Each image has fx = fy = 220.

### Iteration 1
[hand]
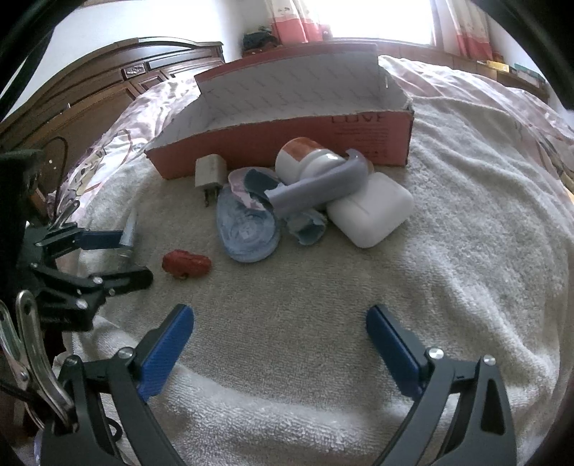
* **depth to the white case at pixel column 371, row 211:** 0.120 m
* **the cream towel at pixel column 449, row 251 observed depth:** 0.111 m
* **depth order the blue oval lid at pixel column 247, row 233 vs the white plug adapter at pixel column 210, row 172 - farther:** the white plug adapter
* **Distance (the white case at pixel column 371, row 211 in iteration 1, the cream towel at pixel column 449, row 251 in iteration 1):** 0.061 m
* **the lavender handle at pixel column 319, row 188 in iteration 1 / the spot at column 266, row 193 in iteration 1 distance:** 0.032 m

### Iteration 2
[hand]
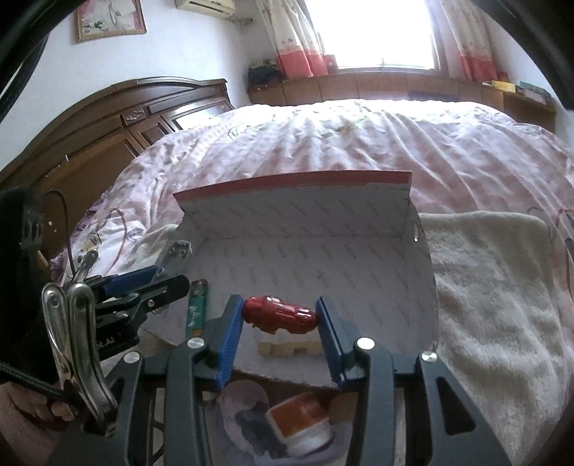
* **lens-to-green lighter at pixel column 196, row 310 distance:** 0.226 m

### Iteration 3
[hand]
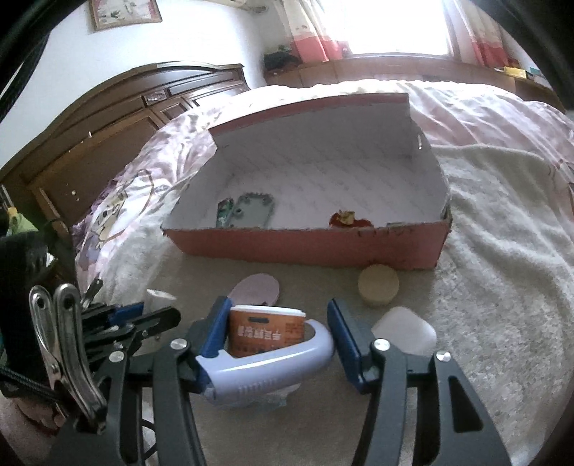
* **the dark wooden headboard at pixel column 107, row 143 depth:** 0.703 m
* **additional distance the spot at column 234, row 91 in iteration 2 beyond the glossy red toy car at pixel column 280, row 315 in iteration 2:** 1.654 m
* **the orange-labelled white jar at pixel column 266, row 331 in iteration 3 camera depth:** 0.099 m
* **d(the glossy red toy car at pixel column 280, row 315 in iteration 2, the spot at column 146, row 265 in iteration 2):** 0.310 m
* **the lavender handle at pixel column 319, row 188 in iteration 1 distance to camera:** 0.123 m
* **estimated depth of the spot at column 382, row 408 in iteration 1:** 0.077 m
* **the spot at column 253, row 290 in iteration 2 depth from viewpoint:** 0.235 m
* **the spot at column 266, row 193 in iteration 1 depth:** 0.130 m
